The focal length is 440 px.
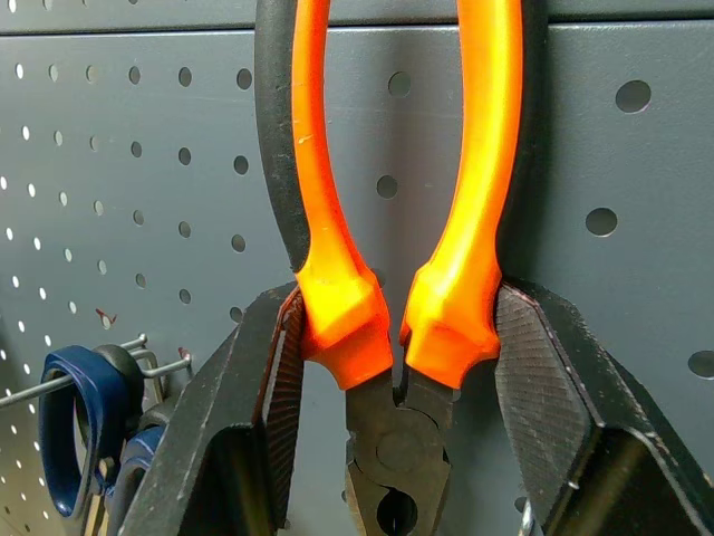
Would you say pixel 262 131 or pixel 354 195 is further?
pixel 354 195

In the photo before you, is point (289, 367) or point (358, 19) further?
point (358, 19)

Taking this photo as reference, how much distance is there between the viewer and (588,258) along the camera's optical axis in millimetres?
94

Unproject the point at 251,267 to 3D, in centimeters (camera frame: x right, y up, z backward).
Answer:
(-3.1, 0.0, -13.9)

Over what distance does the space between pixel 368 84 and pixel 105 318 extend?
15.5 cm

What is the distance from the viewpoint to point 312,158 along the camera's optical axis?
7.8cm

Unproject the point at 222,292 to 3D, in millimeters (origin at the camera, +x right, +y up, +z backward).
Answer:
(-44, -8, -149)

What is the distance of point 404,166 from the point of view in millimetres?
108

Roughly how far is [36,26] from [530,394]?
215 millimetres

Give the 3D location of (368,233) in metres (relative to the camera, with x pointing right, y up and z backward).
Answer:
(0.005, 0.009, -0.118)

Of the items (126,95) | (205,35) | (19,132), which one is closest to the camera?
(205,35)

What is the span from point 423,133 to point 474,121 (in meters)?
0.024

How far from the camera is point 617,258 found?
91 mm

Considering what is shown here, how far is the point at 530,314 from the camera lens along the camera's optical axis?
78 millimetres

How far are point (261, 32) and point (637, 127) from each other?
0.072 m

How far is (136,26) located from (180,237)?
0.228 ft

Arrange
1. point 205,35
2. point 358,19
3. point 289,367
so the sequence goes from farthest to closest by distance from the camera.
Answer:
point 205,35
point 358,19
point 289,367

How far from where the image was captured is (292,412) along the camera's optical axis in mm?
78

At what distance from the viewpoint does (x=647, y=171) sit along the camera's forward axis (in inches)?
3.36

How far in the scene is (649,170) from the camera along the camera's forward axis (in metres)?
0.085

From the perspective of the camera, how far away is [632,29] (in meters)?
0.080

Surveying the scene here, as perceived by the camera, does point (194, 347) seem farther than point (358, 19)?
Yes

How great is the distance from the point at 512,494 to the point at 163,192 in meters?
0.142
